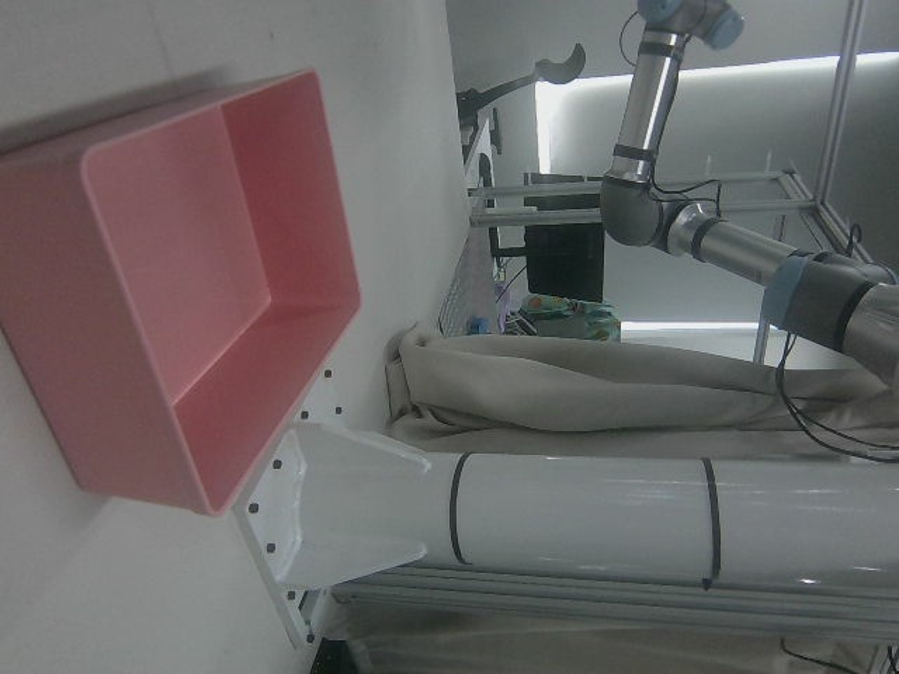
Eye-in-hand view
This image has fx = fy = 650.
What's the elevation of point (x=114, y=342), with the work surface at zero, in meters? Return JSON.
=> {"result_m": 0.081}
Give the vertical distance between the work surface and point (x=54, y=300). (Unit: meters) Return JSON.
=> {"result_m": 0.052}
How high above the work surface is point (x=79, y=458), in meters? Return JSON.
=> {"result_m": 0.015}
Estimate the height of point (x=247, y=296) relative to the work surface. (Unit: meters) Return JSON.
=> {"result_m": 0.000}
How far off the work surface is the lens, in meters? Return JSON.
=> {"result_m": 0.341}
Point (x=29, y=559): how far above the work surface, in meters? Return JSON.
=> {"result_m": 0.000}
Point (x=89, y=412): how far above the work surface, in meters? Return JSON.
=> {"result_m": 0.041}
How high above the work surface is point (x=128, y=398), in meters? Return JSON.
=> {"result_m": 0.075}
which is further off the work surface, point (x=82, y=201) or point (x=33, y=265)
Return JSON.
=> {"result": "point (x=82, y=201)"}
